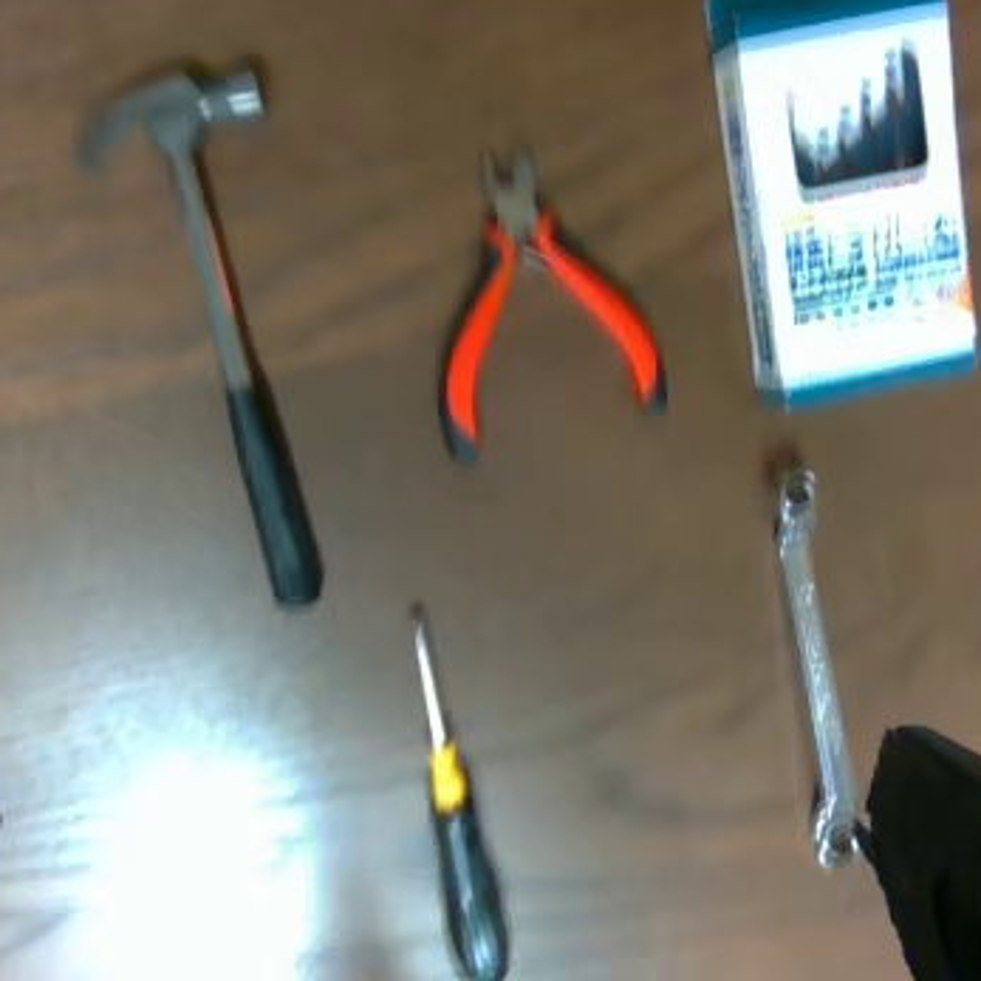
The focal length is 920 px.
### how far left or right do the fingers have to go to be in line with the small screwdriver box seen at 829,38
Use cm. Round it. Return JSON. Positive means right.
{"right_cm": 14}

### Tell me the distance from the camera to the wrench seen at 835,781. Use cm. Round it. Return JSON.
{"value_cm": 37}

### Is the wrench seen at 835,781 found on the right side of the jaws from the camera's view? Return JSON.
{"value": true}

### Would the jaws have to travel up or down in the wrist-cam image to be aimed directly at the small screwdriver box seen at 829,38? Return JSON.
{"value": "up"}

